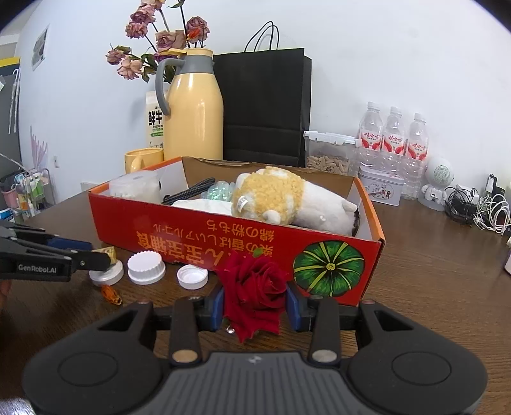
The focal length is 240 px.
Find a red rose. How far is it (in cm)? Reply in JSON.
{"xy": [254, 282], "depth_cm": 12.8}
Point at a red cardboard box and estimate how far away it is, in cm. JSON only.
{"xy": [327, 264], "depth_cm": 18.6}
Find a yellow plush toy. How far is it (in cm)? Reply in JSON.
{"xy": [272, 195], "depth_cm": 20.1}
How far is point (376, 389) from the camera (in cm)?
4.0
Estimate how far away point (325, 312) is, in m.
0.082
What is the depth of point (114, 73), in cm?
72.4
